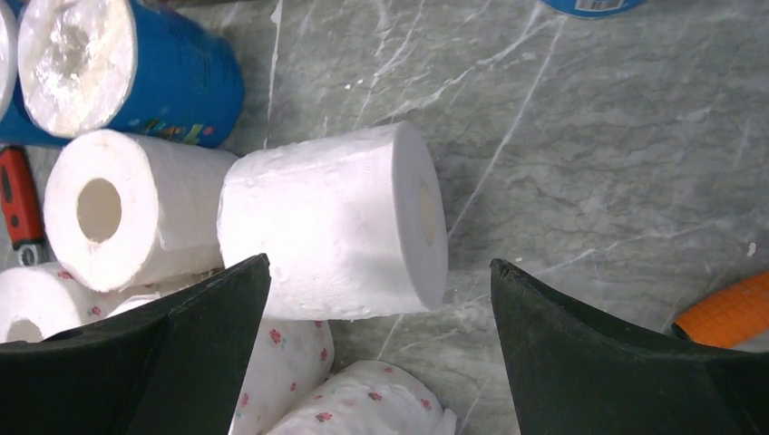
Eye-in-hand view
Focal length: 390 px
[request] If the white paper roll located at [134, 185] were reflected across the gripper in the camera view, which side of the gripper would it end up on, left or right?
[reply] Right.
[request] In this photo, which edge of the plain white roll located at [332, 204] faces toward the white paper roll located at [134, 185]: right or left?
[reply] Left.
